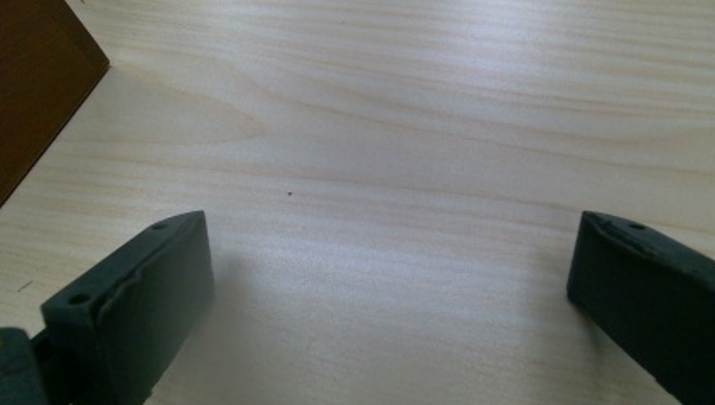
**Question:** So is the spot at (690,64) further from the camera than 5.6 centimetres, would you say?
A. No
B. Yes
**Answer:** B

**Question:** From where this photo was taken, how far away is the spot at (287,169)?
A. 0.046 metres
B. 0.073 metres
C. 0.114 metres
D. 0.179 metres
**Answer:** C

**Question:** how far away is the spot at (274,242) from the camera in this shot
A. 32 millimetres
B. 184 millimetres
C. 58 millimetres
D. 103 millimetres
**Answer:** D

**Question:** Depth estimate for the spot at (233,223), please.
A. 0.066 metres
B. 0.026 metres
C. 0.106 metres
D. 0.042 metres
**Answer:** C

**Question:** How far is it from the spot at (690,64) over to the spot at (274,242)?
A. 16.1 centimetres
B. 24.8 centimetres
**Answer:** A

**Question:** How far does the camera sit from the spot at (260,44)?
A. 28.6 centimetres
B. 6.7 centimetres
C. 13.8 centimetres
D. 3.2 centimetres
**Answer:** C

